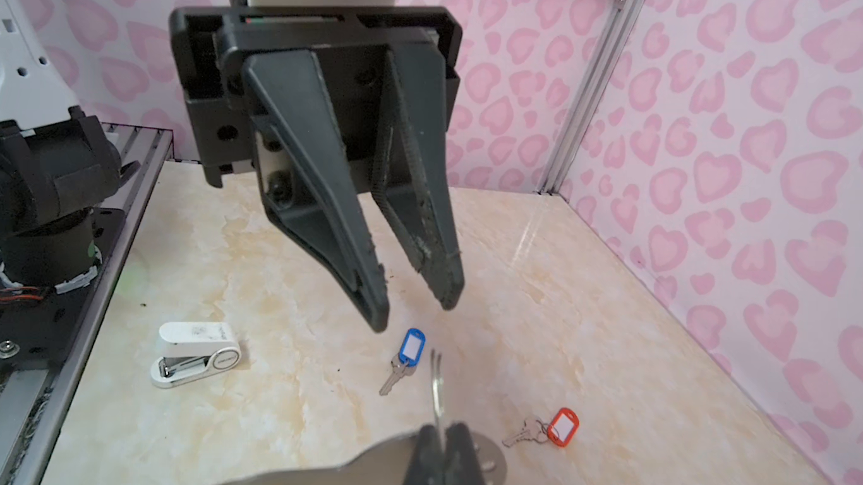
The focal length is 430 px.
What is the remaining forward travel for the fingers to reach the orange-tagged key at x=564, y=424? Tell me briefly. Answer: Something like 22.5 centimeters.
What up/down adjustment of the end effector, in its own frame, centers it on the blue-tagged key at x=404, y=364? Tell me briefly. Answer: The gripper should go 24.0 centimeters down.
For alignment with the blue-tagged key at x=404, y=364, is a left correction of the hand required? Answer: yes
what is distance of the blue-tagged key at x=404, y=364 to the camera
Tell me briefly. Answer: Looks like 43.0 centimeters.
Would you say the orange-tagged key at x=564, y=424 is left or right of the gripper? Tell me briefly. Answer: My answer: right.
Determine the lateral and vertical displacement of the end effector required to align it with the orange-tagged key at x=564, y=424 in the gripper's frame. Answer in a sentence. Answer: It's 12.7 centimeters right and 28.7 centimeters down in the gripper's frame.
